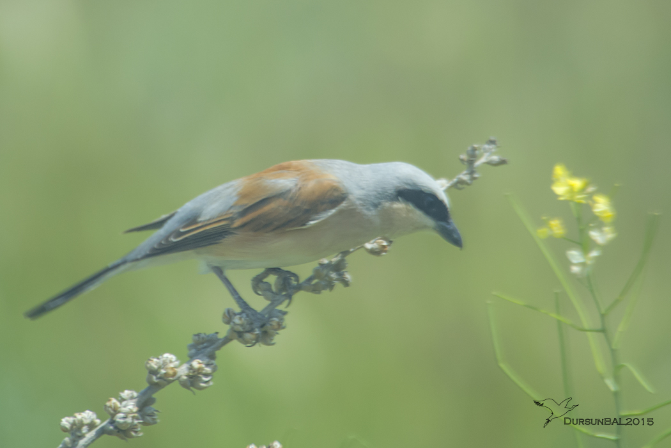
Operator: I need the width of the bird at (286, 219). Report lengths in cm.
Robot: 4.1
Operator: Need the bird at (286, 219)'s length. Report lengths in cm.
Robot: 18.0
